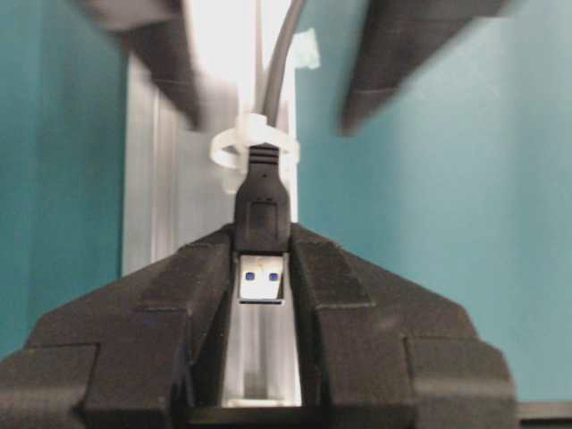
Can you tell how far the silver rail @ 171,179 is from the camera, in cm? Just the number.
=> 21.3
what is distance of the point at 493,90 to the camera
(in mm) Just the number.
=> 235
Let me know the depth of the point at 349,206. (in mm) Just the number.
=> 227
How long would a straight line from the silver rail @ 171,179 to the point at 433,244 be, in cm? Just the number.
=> 10.5
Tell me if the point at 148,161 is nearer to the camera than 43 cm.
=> yes
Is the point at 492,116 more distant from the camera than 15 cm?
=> yes
